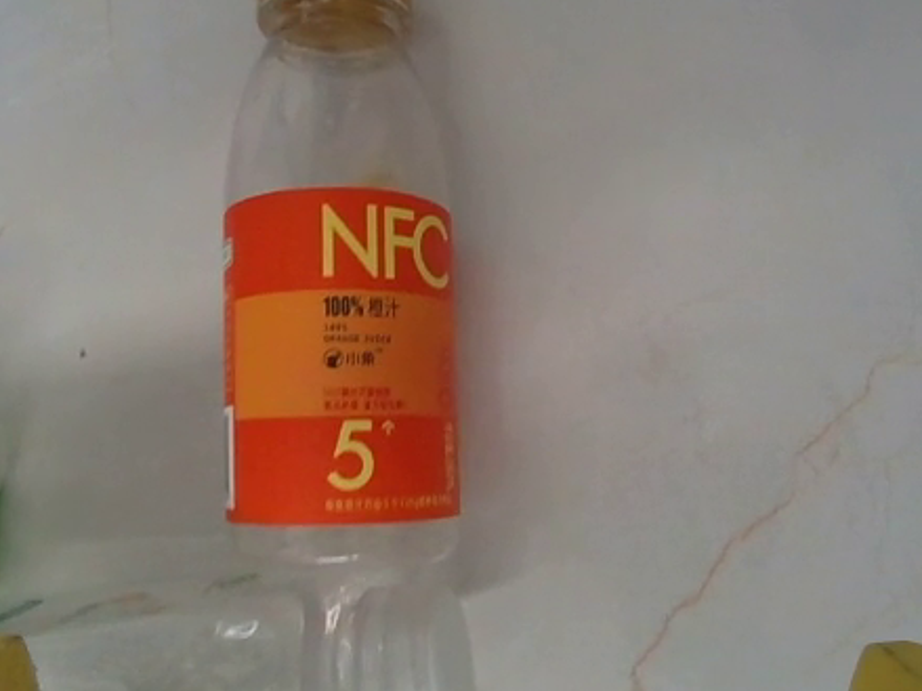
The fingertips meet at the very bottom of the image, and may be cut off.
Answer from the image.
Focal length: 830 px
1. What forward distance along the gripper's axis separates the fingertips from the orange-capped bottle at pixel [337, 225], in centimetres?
11.2
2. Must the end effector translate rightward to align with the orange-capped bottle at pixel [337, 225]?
No.
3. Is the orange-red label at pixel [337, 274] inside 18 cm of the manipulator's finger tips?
Yes.
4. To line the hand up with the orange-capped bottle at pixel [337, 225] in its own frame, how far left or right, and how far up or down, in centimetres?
left: 2.3, then up: 2.1
